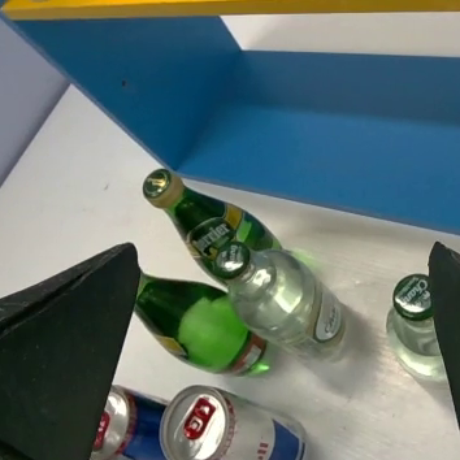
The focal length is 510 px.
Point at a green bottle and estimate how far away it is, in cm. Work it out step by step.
Location: (191, 317)
Edges: (196, 365), (210, 286)
Apparent span = sqrt((210 - 196)^2 + (365 - 286)^2) = 80 px
True span: about 6.6 cm
Depth = focal length * true span / apparent span = 510 * 6.6 / 80 = 42.1 cm
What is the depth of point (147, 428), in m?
0.364
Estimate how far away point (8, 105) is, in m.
0.787
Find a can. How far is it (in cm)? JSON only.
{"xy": [217, 432], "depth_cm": 32.2}
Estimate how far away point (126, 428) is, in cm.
35.2
